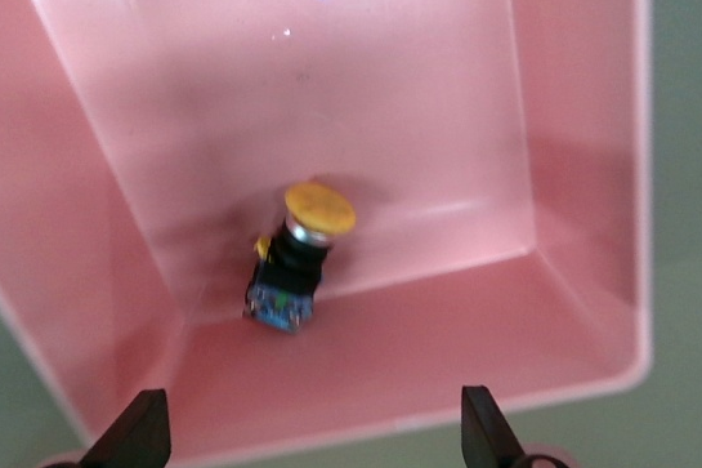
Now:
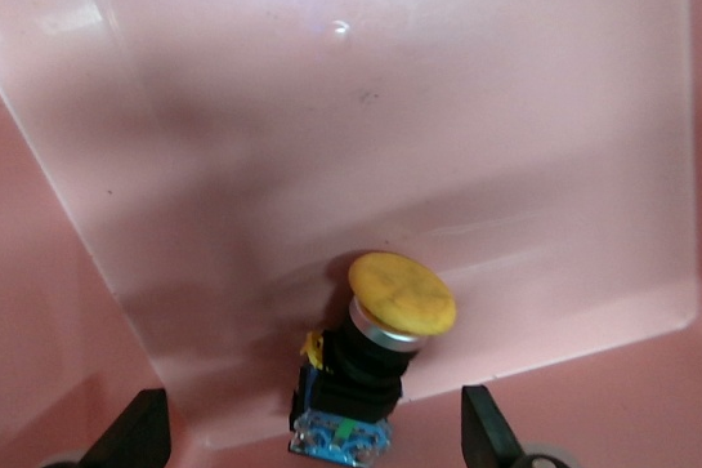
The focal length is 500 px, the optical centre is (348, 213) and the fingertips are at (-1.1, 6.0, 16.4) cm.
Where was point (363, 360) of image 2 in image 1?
[294, 254]
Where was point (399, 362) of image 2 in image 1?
[318, 255]
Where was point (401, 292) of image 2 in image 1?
[316, 204]
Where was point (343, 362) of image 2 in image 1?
[281, 256]
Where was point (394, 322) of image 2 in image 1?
[311, 225]
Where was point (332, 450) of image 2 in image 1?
[273, 317]
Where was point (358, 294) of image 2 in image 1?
[289, 207]
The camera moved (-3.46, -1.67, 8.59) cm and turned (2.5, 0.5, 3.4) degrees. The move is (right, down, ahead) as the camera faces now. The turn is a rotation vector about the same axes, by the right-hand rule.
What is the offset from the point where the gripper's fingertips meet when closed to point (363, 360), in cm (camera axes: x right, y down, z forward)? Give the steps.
In image 1: (294, 254)
Lens distortion: small
Without the rotation = (294, 254) rotated by (-2.5, -0.5, -3.4) degrees = (293, 279)
Shift in y = 279 - 360 = -81 px
Pixels from centre = 279 - 213 = 66 px
Depth = (focal length · move down - pixels from centre · move ahead) / shift = (500 · (-1.67) - 66 · 8.59) / (-81) = (-835 - 566.94) / (-81) = -1401.94 / (-81) = 17.3 cm
Right of the camera = (x - centre x) · depth / focal length = (363 - 348) · 17.3 / 500 = 0.5 cm
Down from the camera = (y - centre y) · depth / focal length = (360 - 213) · 17.3 / 500 = 5.1 cm
Offset = (right, down, depth) - fingertips = (0.5, 5.1, 17.3) - (-1.1, 6.0, 16.4) = (1.6, -0.9, 0.9) cm
Between the fingers? maybe
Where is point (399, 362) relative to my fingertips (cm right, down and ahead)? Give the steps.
In image 1: (318, 255)
Lens distortion: small
Without the rotation = (318, 255) rotated by (-2.5, -0.5, -3.4) degrees = (317, 279)
Shift in y = 279 - 362 = -83 px
Pixels from centre = 279 - 213 = 66 px
Depth = (focal length · move down - pixels from centre · move ahead) / shift = (500 · (-1.67) - 66 · 8.59) / (-83) = (-835 - 566.94) / (-83) = -1401.94 / (-83) = 16.9 cm
Right of the camera = (x - centre x) · depth / focal length = (399 - 348) · 16.9 / 500 = 1.7 cm
Down from the camera = (y - centre y) · depth / focal length = (362 - 213) · 16.9 / 500 = 5.0 cm
Offset = (right, down, depth) - fingertips = (1.7, 5.0, 16.9) - (-1.1, 6.0, 16.4) = (2.8, -1.0, 0.5) cm
Between the fingers? maybe
